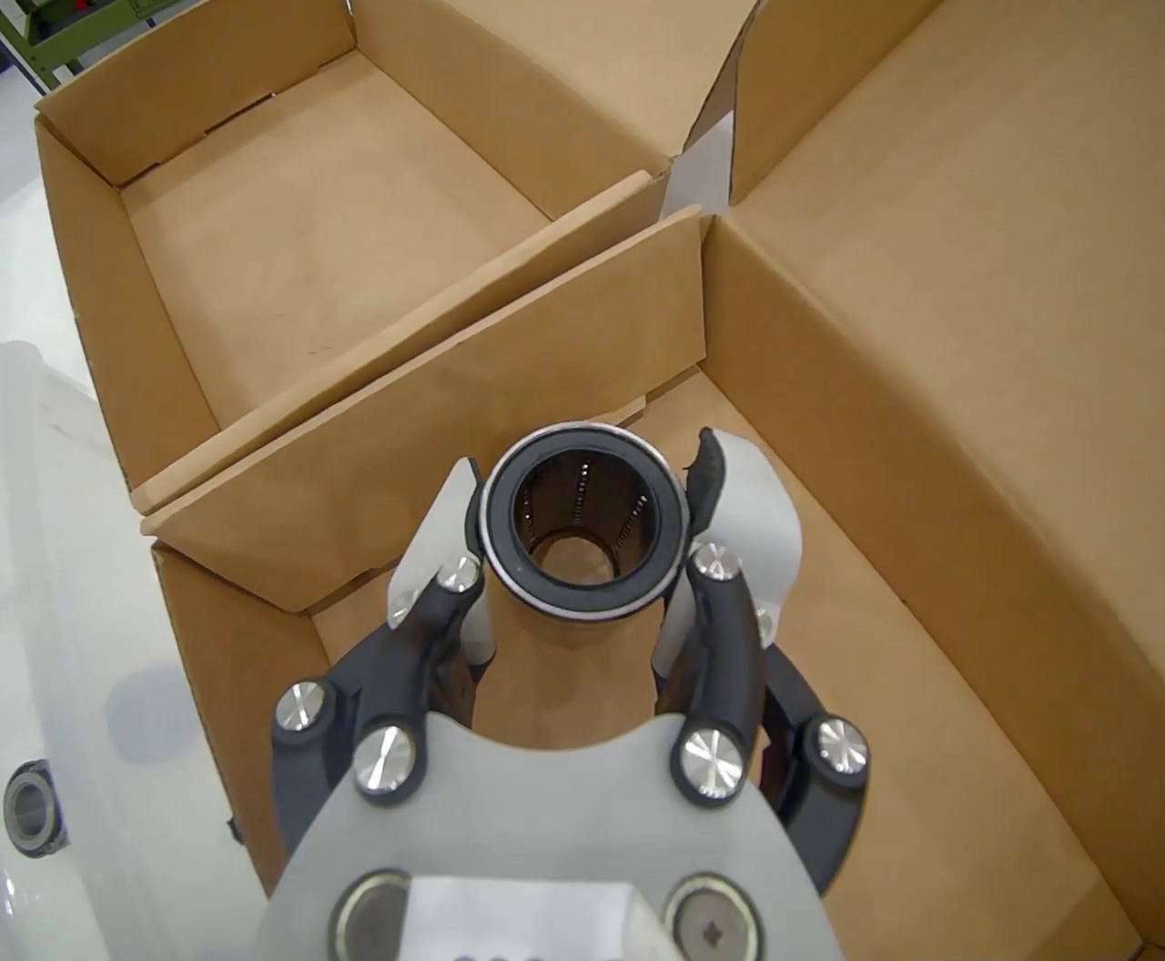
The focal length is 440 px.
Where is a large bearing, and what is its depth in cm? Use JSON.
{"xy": [601, 485], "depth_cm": 12.1}
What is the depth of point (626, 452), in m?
0.107
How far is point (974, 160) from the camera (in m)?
0.097
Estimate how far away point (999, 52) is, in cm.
9.1
